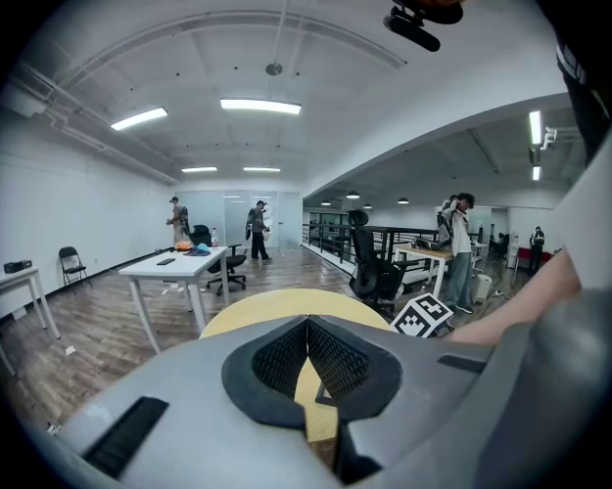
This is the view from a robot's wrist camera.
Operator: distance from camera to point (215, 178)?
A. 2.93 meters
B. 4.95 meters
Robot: B.
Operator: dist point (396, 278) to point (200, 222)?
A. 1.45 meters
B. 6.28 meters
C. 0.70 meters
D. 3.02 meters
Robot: B.
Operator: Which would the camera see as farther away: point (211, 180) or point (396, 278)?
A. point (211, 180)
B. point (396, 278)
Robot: A.
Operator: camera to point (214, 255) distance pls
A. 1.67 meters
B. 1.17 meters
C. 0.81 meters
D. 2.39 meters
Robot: B.
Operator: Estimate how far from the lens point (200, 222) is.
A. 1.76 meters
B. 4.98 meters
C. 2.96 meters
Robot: B.
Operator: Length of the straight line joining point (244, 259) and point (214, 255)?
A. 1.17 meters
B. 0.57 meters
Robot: A.
